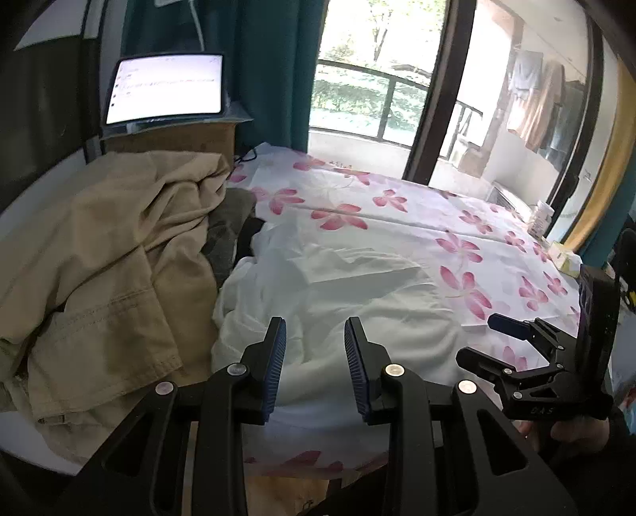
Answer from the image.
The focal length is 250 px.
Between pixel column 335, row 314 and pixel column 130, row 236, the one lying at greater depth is pixel column 335, row 314.
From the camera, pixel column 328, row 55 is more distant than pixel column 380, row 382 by 142cm.
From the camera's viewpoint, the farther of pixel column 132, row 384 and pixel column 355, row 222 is pixel column 355, row 222.
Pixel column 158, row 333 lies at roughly 12cm from the camera.
